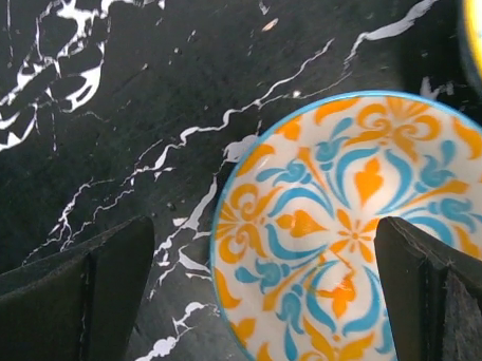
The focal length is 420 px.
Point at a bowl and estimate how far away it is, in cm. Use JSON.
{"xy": [357, 157], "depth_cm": 19.0}
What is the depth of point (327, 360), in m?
0.170
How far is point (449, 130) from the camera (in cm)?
15.5
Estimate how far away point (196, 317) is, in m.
0.213
